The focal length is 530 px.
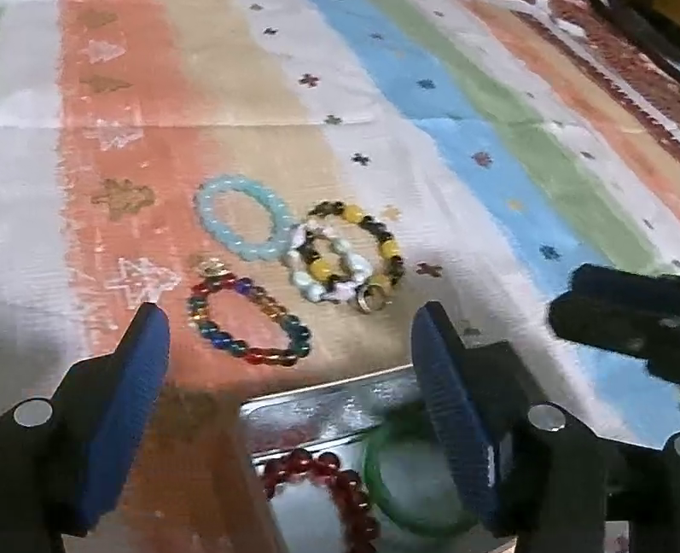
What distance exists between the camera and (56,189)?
303 millimetres

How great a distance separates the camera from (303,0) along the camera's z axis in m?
0.620

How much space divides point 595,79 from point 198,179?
2.601 ft

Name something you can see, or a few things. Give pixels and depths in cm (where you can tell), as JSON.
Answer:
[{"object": "white bead bracelet", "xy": [323, 270]}, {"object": "metal tin", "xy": [323, 394], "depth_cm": 21.0}, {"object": "light blue bracelet", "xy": [241, 217]}, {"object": "green bangle", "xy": [408, 485]}, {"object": "red bead bracelet", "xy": [323, 519]}, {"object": "multicoloured bead bracelet", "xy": [247, 318]}]

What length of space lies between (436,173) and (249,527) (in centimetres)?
32.7

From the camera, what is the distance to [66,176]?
1.026 feet

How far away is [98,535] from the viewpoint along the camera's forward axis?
0.625ft

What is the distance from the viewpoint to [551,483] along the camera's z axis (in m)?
0.069

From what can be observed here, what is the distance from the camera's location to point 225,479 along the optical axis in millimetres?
233

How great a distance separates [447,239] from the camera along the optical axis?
396mm

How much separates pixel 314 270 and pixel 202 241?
73 millimetres

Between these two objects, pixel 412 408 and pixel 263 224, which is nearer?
pixel 412 408

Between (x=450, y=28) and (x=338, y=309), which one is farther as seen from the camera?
(x=450, y=28)

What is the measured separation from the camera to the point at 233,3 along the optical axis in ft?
1.812

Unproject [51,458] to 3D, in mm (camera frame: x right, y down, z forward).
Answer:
(-43, 30, 70)

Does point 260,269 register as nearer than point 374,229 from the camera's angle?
Yes

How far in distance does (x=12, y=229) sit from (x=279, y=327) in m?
0.171

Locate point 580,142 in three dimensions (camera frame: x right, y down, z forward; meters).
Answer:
(0.309, -0.158, 0.602)
